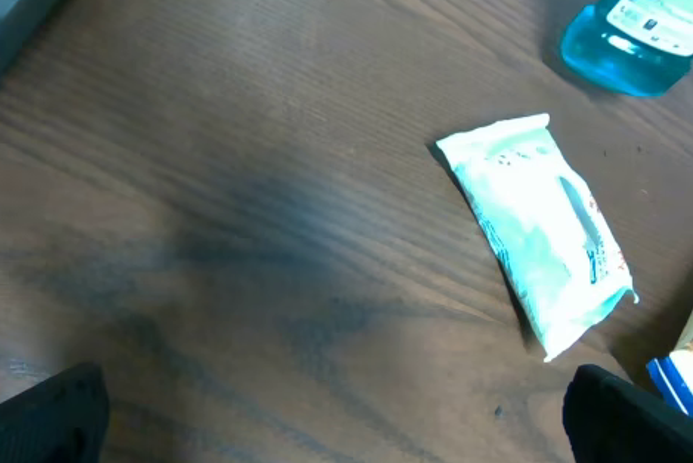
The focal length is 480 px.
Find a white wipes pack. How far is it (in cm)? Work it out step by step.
Position in the image: (531, 200)
Edges: (492, 124), (592, 324)
Apparent size = sqrt((592 - 492)^2 + (324 - 124)^2) = 224 px
Real size ≈ 11.5 cm
Distance = focal length * real size / apparent size = 480 * 11.5 / 224 = 24.6 cm
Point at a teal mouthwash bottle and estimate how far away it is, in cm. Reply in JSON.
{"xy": [636, 36], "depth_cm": 29.2}
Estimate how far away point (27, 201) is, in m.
0.179
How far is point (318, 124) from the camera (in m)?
0.243
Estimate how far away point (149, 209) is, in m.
0.197
